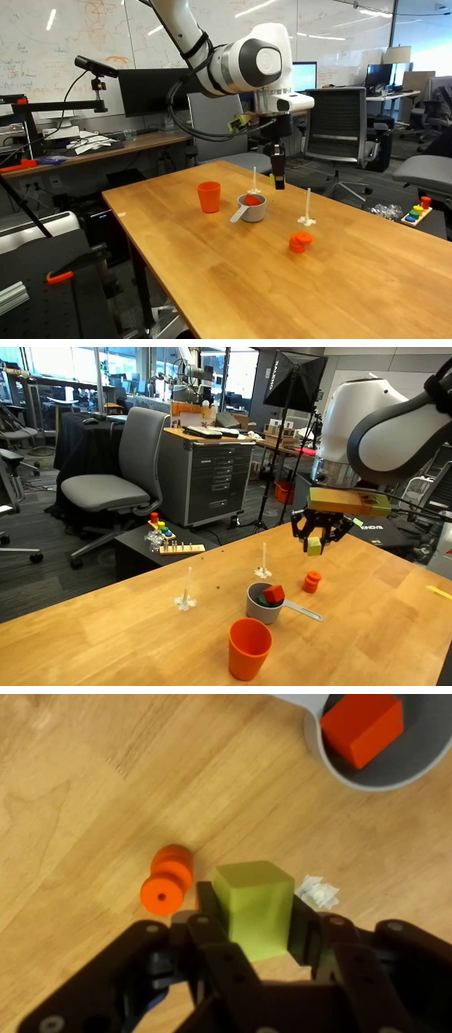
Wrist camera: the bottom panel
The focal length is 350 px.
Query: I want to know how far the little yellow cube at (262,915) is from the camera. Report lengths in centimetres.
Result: roughly 14.2 centimetres
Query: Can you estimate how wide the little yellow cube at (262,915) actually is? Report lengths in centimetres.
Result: roughly 2.8 centimetres
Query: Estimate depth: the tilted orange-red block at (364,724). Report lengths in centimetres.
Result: roughly 19.6 centimetres
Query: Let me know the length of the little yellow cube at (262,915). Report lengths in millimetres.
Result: roughly 43 millimetres
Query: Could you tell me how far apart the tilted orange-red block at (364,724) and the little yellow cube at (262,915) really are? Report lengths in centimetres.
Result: roughly 13.5 centimetres
